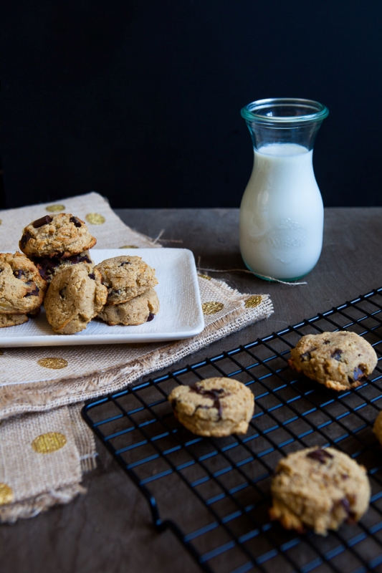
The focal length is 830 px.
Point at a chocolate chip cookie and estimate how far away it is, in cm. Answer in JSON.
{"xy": [319, 490], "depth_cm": 44.1}
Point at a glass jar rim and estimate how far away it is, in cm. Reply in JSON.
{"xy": [285, 104], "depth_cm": 66.1}
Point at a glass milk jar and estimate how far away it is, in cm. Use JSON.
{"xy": [282, 190], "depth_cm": 64.6}
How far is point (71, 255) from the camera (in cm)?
60.2
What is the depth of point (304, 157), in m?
0.641
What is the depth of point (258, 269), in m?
0.683
